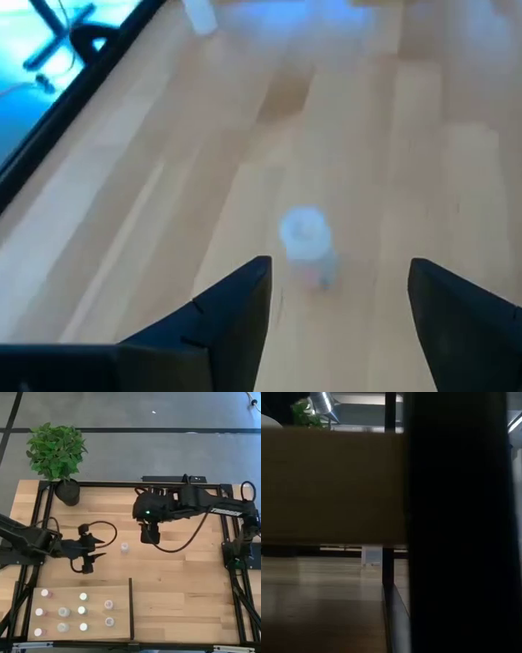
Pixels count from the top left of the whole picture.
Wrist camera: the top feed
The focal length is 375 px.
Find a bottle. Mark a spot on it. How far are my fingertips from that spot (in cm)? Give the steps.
Where the fingertips would meet: at (343, 277), depth ≈ 11.0 cm
Bottle: at (307, 244), depth ≈ 24.8 cm
Forward = object depth − fingertip depth = 24.8 − 11.0 = 13.8 cm
Right of the fingertips ≈ -1.1 cm
Down from the fingertips ≈ 0.3 cm
Total distance = √(forward² + right² + down²) = √(13.8² + (-1.1)² + 0.3²) = 13.8 cm
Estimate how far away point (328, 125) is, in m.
0.378
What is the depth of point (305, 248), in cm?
24.8
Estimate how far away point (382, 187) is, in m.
0.321
